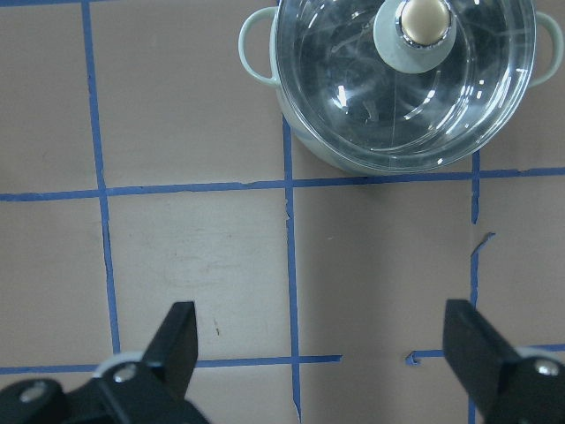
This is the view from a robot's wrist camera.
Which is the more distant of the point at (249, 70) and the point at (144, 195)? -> Of the point at (249, 70) and the point at (144, 195), the camera is farther from the point at (144, 195).
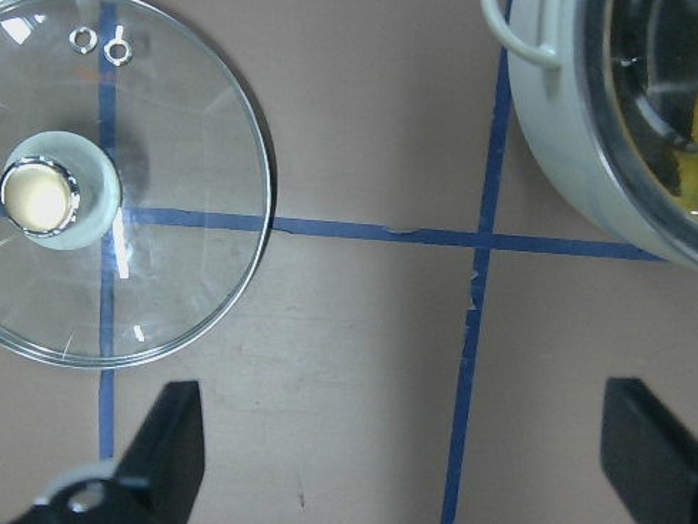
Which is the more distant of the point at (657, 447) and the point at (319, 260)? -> Of the point at (657, 447) and the point at (319, 260), the camera is farther from the point at (319, 260).
